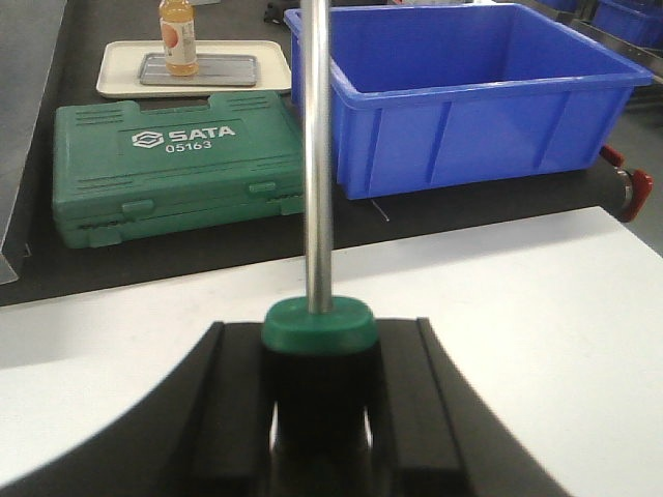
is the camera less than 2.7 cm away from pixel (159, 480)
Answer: No
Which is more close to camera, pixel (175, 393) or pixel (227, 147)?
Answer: Pixel (175, 393) sits closer.
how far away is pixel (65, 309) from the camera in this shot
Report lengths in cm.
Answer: Around 61.8 cm.
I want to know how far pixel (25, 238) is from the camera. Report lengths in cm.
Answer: I'd estimate 56.8 cm.
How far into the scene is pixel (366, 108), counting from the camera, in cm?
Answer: Close to 64.5 cm.
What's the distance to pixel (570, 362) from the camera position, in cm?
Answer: Maybe 60.2 cm.
